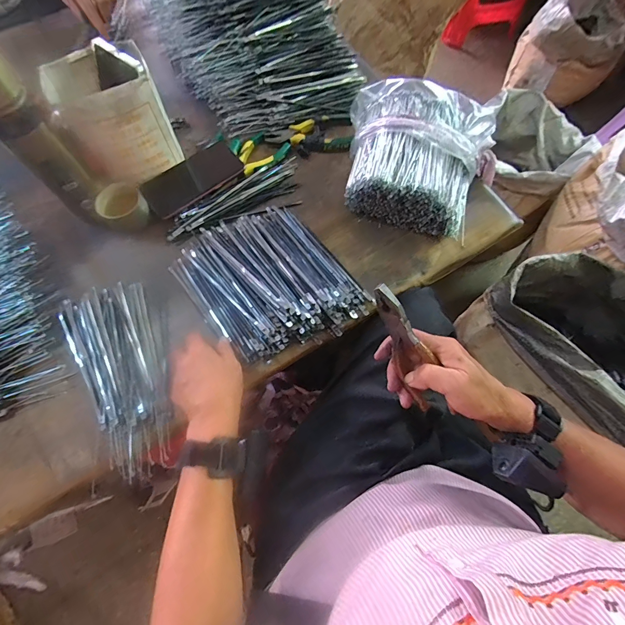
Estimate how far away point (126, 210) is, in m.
0.492
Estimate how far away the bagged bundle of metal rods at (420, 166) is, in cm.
52.0
